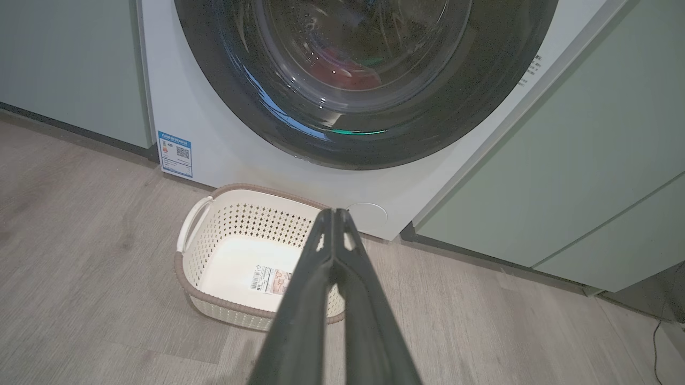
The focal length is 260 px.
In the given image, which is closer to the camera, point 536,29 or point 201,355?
point 536,29

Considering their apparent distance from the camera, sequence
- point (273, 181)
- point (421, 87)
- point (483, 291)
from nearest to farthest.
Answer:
point (421, 87) → point (273, 181) → point (483, 291)

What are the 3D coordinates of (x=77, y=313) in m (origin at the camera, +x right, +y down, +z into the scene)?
(-0.424, 0.208, 0.400)

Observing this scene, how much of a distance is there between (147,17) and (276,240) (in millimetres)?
455

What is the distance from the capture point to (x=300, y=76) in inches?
17.29

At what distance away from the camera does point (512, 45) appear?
338 millimetres

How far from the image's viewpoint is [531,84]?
38.8 cm

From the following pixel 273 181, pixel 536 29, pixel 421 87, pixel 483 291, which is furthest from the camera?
pixel 483 291

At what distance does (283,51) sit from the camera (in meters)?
0.414

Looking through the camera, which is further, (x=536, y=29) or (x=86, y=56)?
(x=86, y=56)

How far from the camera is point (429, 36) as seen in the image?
37.4cm

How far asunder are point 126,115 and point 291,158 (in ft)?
1.087

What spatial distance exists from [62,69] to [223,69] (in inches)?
12.89

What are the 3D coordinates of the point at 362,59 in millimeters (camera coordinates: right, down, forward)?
(33, -198, 413)

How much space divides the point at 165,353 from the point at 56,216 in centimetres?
36.6

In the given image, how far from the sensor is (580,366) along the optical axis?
69.3 centimetres

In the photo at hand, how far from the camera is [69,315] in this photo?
394 millimetres

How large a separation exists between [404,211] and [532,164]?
0.889 ft

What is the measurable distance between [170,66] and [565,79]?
24.46 inches

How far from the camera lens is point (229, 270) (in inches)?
20.71

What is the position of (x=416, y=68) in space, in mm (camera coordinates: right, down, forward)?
(118, -181, 408)

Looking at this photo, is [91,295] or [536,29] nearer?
[536,29]

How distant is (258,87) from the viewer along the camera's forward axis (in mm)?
419
